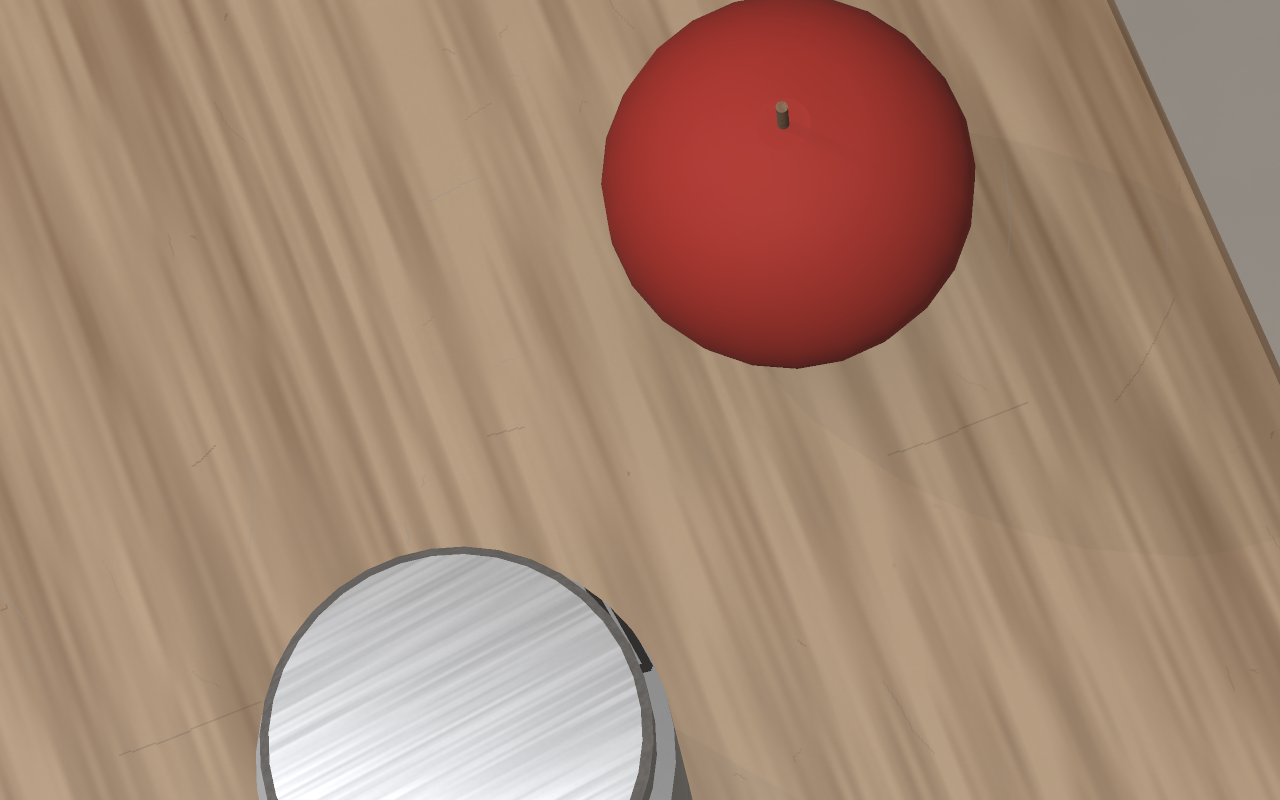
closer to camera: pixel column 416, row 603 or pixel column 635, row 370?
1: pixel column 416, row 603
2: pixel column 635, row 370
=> 1: pixel column 416, row 603
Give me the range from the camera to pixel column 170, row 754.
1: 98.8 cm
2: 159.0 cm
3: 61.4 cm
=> 1: 98.8 cm
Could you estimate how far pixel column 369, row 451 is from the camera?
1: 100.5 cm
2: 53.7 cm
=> 1: 100.5 cm
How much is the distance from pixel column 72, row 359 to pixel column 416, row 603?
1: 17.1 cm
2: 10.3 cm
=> 1: 17.1 cm
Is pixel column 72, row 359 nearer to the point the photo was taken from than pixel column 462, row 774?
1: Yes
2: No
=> 2: No
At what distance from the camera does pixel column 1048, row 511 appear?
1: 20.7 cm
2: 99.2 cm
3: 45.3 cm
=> 2: 99.2 cm
